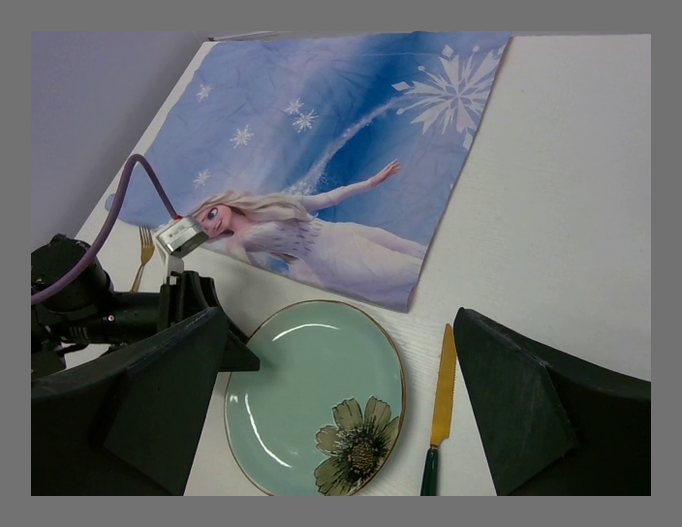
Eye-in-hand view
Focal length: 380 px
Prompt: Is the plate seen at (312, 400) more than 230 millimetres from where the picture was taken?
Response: Yes.

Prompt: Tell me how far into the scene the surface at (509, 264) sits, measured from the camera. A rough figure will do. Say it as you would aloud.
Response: Three hundred eighty-one millimetres.

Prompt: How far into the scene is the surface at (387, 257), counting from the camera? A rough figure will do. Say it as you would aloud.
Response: Four hundred thirty-three millimetres.

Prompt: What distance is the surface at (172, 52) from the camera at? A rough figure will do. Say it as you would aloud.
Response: Seven hundred ninety-six millimetres.

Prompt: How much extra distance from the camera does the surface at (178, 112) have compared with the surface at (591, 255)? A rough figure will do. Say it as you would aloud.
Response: Three hundred sixty-two millimetres.

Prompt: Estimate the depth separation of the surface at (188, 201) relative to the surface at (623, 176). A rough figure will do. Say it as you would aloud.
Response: Two hundred twenty-seven millimetres.

